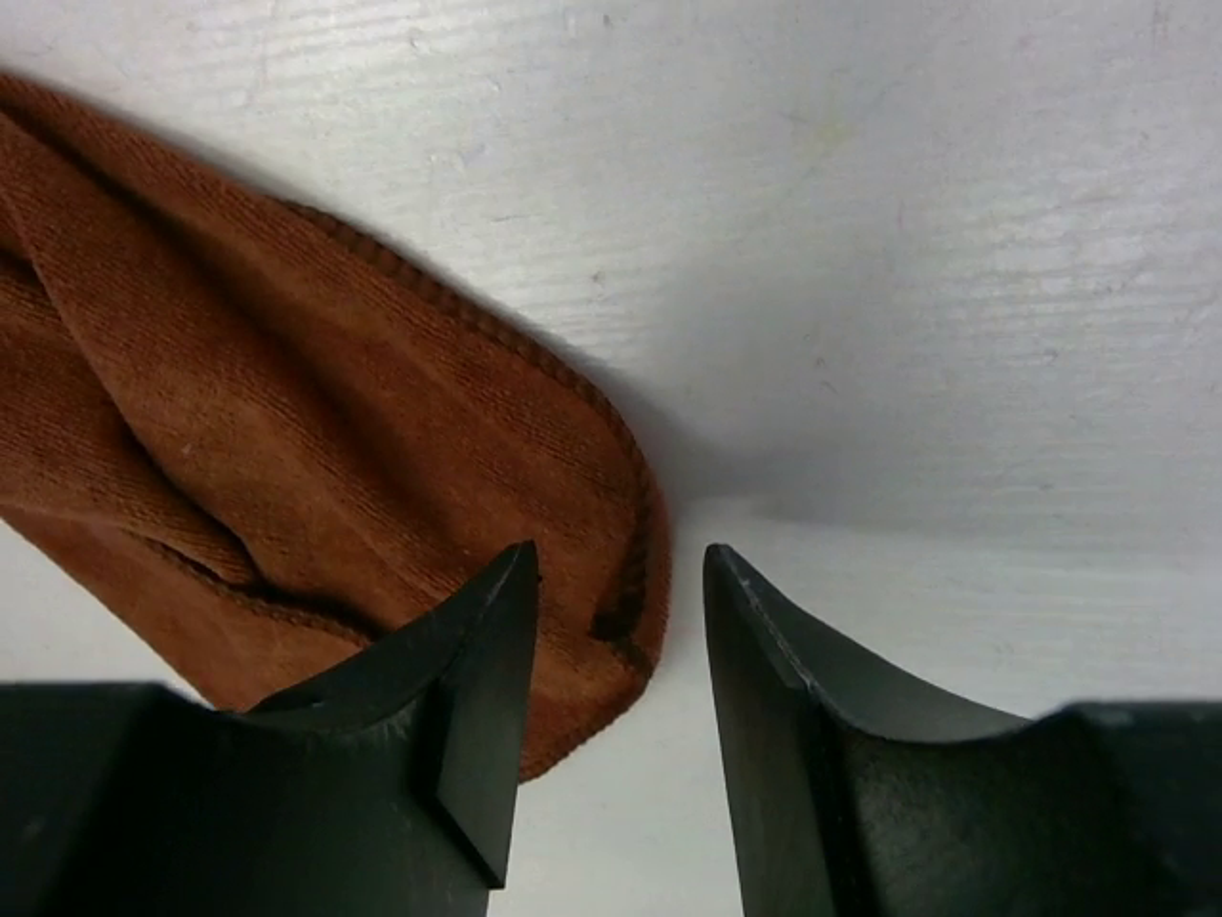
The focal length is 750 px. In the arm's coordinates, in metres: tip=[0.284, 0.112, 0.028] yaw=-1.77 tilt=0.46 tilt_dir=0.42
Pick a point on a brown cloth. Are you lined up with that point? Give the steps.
Brown cloth: pixel (273, 438)
Spot straight below the gripper: (640, 517)
Gap right in the image ≈ -0.080 m
Gap up in the image ≈ 0.016 m
Image right, in the arm's axes = (cos(yaw), sin(yaw)) = (cos(-1.77), sin(-1.77)) = (-0.198, -0.980)
Image up, in the arm's axes = (-sin(yaw), cos(yaw)) = (0.980, -0.198)
Move = gap right × image right + gap up × image up = -0.080 × (-0.198, -0.980) + 0.016 × (0.980, -0.198) = (0.032, 0.075) m
Target = tip + move = (0.284, 0.112) + (0.032, 0.075) = (0.316, 0.187) m
Length of the move = √(0.032² + 0.075²) = 0.082 m
Lined up (within 0.02 m)? 0.082 ≥ 0.02, so no
